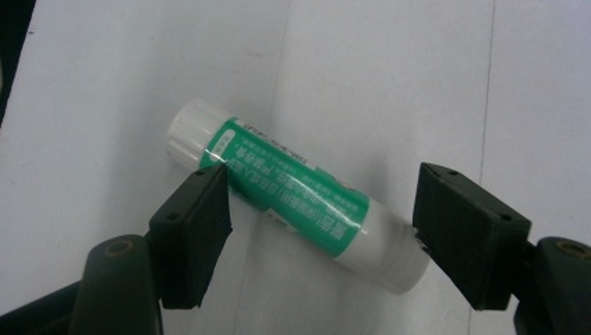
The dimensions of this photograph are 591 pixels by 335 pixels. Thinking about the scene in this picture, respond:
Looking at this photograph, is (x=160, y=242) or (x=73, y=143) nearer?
(x=160, y=242)

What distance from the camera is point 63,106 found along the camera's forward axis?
12.6cm

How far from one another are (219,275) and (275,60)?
0.092 m

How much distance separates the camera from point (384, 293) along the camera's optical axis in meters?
0.121

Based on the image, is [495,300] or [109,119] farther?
[109,119]

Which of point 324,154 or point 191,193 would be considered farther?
point 324,154

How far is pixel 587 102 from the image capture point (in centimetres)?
13.2

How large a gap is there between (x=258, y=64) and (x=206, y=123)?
4.3 cm

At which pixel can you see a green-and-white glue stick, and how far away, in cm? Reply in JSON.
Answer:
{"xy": [296, 212], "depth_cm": 9.9}

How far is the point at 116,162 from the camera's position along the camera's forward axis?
124mm

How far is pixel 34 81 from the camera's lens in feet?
0.415

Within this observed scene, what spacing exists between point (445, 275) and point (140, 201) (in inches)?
5.01

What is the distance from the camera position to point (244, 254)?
12.1 centimetres

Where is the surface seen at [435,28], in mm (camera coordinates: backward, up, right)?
(-135, 62, 63)

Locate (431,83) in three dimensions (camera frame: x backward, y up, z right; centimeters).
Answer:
(-13.2, 3.7, 6.0)

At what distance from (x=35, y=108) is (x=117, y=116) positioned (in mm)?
34

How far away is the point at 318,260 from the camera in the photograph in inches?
4.79

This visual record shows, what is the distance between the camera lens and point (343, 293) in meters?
0.120
